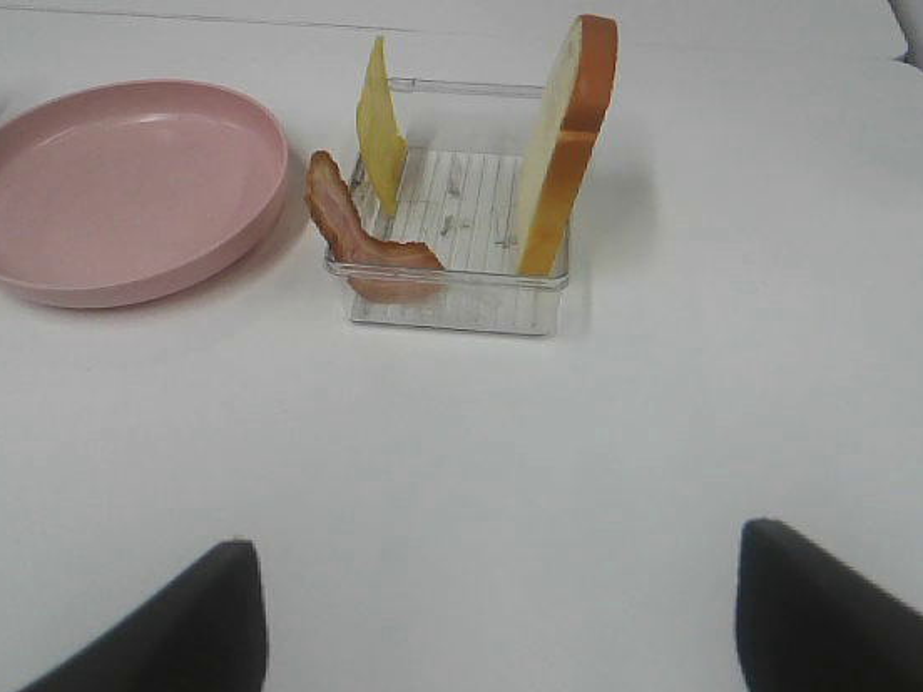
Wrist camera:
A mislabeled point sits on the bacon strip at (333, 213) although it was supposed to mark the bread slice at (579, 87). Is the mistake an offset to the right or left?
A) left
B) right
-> A) left
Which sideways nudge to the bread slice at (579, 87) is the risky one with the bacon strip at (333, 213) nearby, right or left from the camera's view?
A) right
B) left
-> B) left
